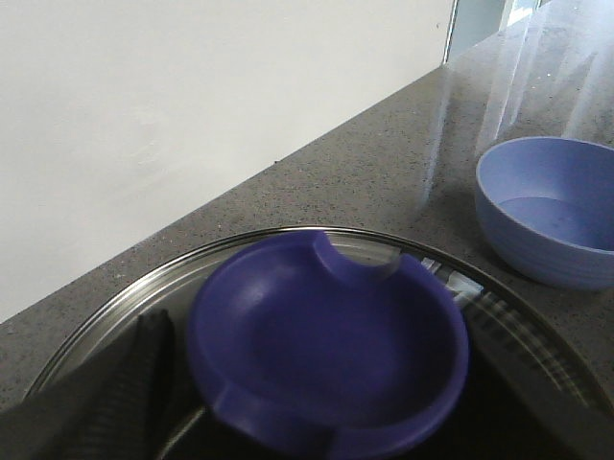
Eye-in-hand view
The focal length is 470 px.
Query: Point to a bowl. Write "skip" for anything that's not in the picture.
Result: <548, 212>
